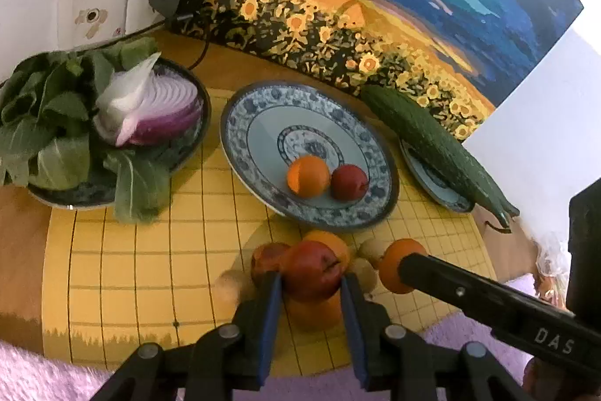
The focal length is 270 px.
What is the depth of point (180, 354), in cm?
7.1
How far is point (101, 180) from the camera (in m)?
0.14
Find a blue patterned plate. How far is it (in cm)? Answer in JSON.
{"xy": [274, 124], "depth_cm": 24.5}
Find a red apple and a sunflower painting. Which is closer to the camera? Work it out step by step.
Red apple: at (310, 268), depth ≈ 11.6 cm
Sunflower painting: at (440, 6), depth ≈ 23.3 cm
Comparison: 11.6 < 23.3
Answer: red apple
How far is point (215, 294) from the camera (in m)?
0.15
